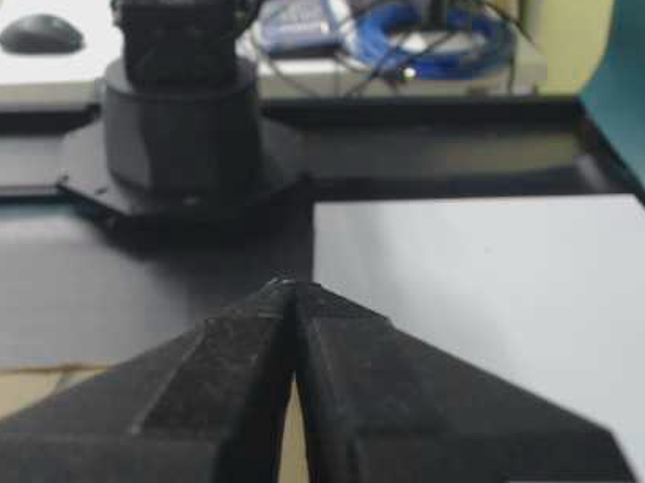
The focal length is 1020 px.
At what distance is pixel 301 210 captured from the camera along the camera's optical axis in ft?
2.72

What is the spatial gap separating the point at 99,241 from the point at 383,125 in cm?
32.7

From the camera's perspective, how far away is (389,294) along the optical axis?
0.70 meters

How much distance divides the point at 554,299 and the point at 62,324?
333mm

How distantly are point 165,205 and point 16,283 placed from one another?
0.13 m

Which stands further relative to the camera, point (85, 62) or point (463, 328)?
point (85, 62)

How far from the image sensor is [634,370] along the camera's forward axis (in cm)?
63.2

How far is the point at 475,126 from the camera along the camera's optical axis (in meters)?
0.98

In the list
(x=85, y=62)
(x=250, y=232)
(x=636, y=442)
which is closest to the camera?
(x=636, y=442)

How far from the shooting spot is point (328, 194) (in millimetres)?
853

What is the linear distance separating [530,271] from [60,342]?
0.33m

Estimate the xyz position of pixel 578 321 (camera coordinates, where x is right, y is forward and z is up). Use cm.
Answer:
(16.9, 67.9, -5.3)

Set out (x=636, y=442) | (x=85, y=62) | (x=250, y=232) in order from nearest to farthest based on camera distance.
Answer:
(x=636, y=442), (x=250, y=232), (x=85, y=62)

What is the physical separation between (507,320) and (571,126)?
1.201 ft

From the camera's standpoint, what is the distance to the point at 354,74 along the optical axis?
43.54 inches

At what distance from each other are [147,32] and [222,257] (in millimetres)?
172

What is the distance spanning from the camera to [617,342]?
2.158 ft

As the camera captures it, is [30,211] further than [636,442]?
Yes

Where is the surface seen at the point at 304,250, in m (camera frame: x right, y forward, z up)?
(-0.014, 0.773, -0.007)

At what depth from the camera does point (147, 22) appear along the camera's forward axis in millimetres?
693

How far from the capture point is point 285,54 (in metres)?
1.13

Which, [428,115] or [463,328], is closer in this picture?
[463,328]

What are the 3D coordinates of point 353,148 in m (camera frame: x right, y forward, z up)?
(0.028, 0.935, 0.084)
